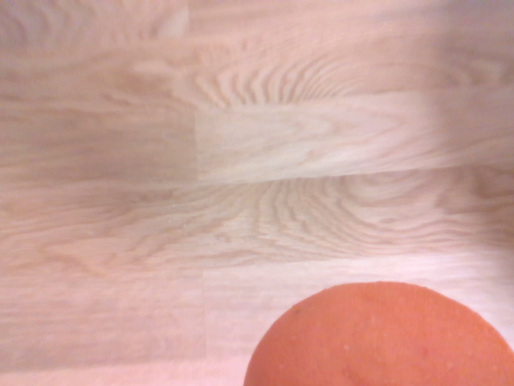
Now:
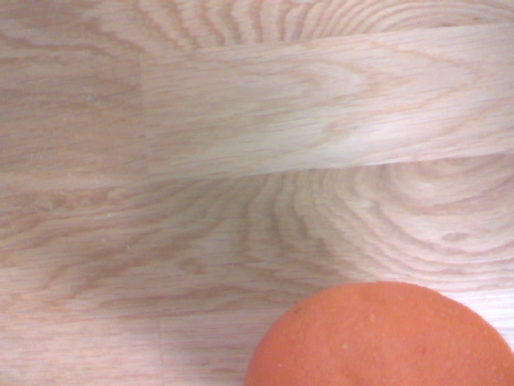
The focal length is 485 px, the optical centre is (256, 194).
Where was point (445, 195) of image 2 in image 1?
[381, 194]
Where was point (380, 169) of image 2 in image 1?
[341, 178]
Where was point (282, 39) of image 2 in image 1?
[280, 101]
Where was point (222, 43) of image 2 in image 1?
[244, 103]
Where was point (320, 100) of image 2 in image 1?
[303, 136]
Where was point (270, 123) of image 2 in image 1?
[272, 150]
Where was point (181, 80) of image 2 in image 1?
[218, 125]
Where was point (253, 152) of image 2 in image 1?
[262, 168]
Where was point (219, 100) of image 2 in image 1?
[242, 137]
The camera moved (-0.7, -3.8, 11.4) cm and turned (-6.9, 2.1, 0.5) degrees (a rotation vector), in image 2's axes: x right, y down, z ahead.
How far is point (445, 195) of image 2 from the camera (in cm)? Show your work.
Match in image 1: (381, 194)
Lens distortion: small
With the camera's turn undone = (381, 194) rotated by (6.9, -2.1, -0.5) degrees = (363, 135)
Shift in x = 363 − 445 = -82 px
Pixels from centre = 363 − 256 = 107 px
Depth = (focal length × move right − pixels from centre × move ahead) ÷ shift = (485 × (-0.7) − 107 × 11.4) ÷ (-82) = (-339.5 − 1219.8) ÷ (-82) = -1559.3 ÷ (-82) = 19.0 cm
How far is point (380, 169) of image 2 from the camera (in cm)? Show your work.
Match in image 1: (341, 178)
Lens distortion: small
With the camera's turn undone = (341, 178) rotated by (6.9, -2.1, -0.5) degrees = (323, 119)
Shift in x = 323 − 380 = -57 px
Pixels from centre = 323 − 256 = 67 px
Depth = (focal length × move right − pixels from centre × move ahead) ÷ shift = (485 × (-0.7) − 67 × 11.4) ÷ (-57) = (-339.5 − 763.8) ÷ (-57) = -1103.3 ÷ (-57) = 19.4 cm
